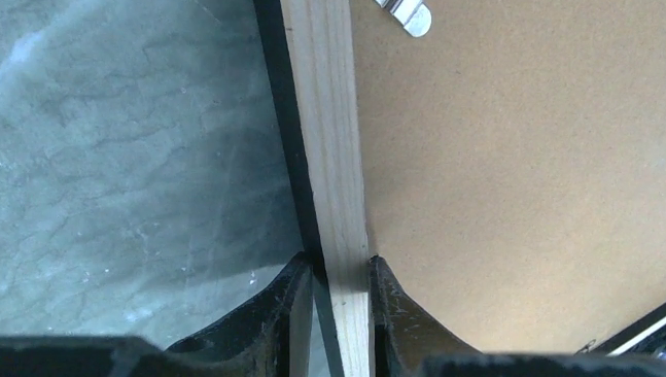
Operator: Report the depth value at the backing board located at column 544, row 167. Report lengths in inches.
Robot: about 7.2 inches
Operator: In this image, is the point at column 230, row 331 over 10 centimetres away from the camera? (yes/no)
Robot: no
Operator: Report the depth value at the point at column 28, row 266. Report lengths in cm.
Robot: about 11.6 centimetres
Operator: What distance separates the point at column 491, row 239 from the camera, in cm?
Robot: about 19.3 centimetres
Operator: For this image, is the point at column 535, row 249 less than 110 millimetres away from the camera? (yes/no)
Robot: no
